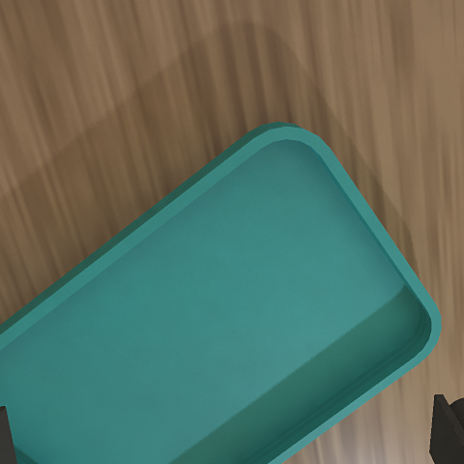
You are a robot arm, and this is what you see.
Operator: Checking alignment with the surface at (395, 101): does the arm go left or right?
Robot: Should be right.
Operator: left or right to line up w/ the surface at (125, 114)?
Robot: My answer: left.
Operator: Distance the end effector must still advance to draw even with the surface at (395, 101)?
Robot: I'd say 3 in.
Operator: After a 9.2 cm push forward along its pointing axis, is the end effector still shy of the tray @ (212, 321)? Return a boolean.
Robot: False
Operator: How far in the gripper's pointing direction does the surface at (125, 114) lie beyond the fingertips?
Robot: About 2 in.
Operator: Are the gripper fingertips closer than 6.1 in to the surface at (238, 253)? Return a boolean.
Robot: True
